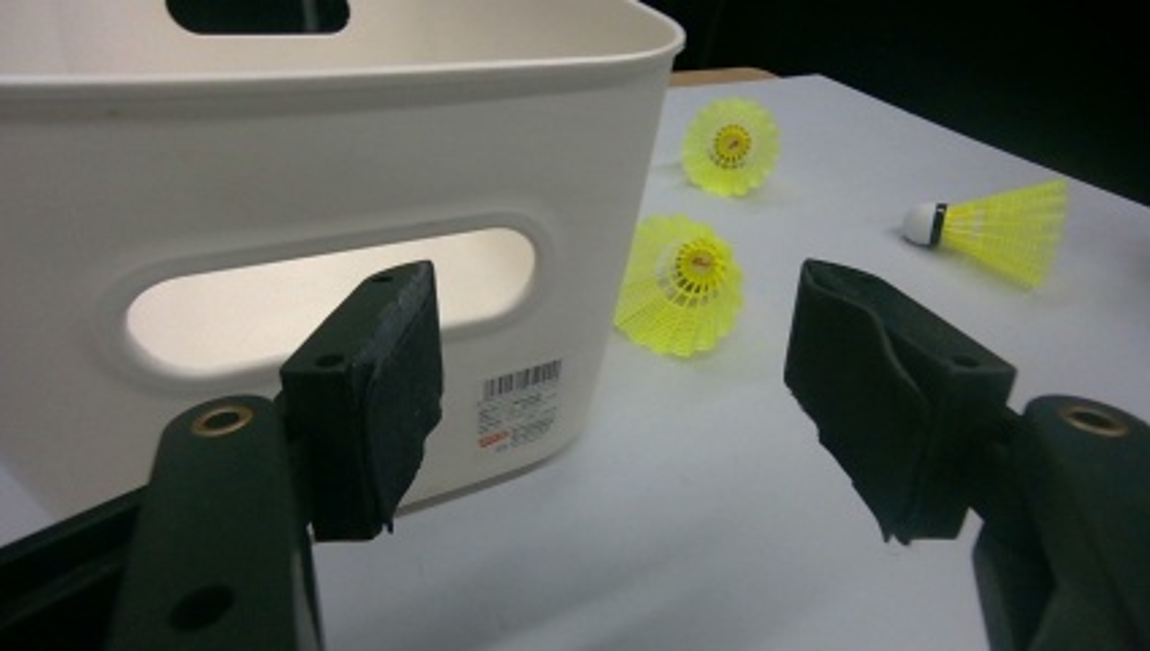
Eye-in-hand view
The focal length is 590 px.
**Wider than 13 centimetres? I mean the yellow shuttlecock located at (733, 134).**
no

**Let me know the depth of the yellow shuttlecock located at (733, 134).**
About 41.1 centimetres from the camera.

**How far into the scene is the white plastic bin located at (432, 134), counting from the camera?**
It's 11.2 centimetres away.

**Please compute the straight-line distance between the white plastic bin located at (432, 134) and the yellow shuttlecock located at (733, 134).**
roughly 34.4 centimetres

